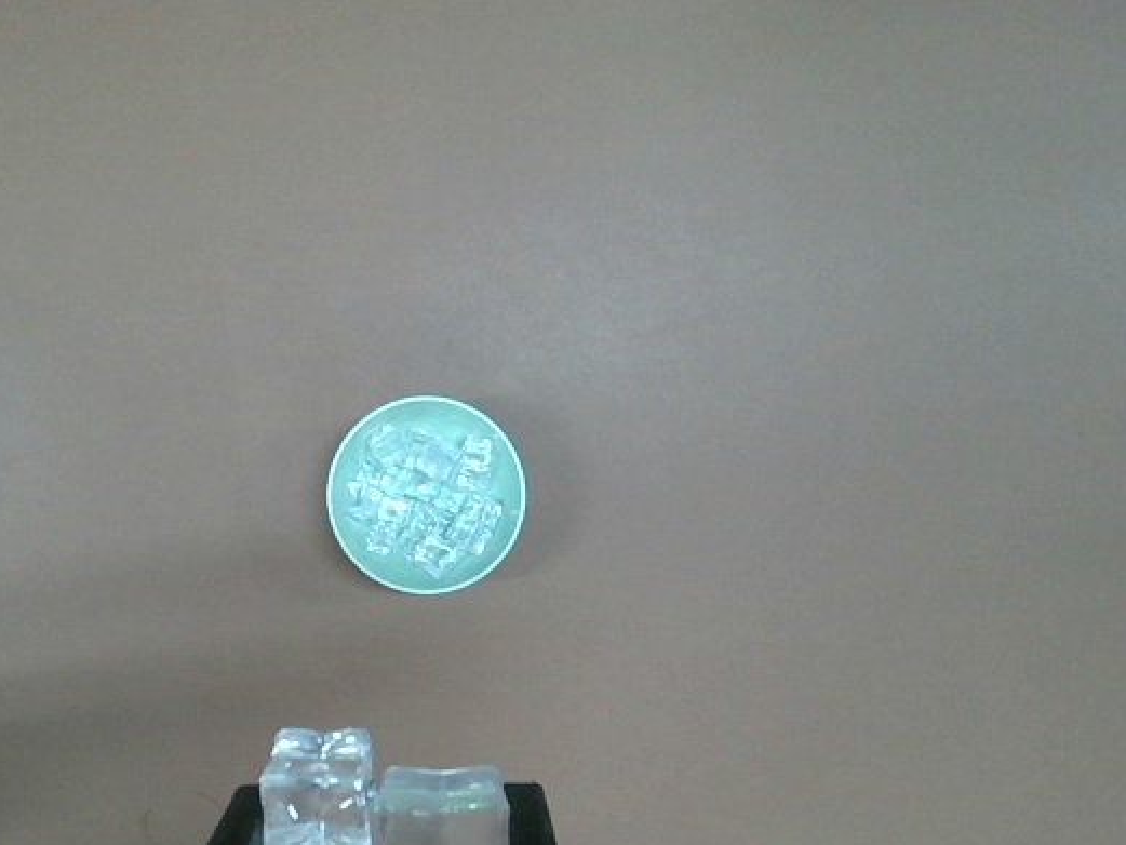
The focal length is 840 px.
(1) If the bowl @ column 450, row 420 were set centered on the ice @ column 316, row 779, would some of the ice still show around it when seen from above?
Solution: no
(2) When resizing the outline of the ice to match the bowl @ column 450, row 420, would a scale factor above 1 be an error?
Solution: no
